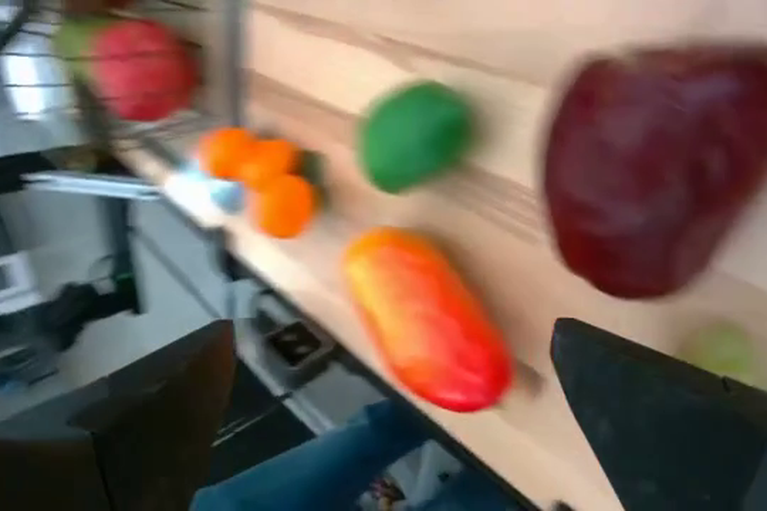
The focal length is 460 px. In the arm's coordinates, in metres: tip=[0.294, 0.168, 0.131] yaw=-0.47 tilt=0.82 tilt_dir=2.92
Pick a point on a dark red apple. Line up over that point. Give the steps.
Dark red apple: pixel (673, 118)
Spot straight below the gripper: (558, 222)
Offset right in the image ≈ 0.024 m
Offset up in the image ≈ 0.041 m
Image right, in the arm's axes = (cos(yaw), sin(yaw)) = (cos(-0.47), sin(-0.47)) = (0.892, -0.453)
Image up, in the arm's axes = (-sin(yaw), cos(yaw)) = (0.453, 0.892)
Move = offset right × image right + offset up × image up = 0.024 × (0.892, -0.453) + 0.041 × (0.453, 0.892) = (0.040, 0.026) m
Target = tip + move = (0.294, 0.168) + (0.040, 0.026) = (0.334, 0.194) m
Distance to move = √(0.040² + 0.026²) = 0.048 m
Lined up before the move (within 0.02 m)? 0.048 ≥ 0.02, so no
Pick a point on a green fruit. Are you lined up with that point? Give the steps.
Green fruit: pixel (418, 127)
Spot straight below the gripper: (558, 222)
Offset right in the image ≈ -0.074 m
Offset up in the image ≈ 0.017 m
Image right, in the arm's axes = (cos(yaw), sin(yaw)) = (cos(-0.47), sin(-0.47)) = (0.892, -0.453)
Image up, in the arm's axes = (-sin(yaw), cos(yaw)) = (0.453, 0.892)
Move = offset right × image right + offset up × image up = -0.074 × (0.892, -0.453) + 0.017 × (0.453, 0.892) = (-0.058, 0.049) m
Target = tip + move = (0.294, 0.168) + (-0.058, 0.049) = (0.236, 0.217) m
Distance to move = √((-0.058)² + 0.049²) = 0.076 m
Lined up (within 0.02 m)? 0.076 ≥ 0.02, so no
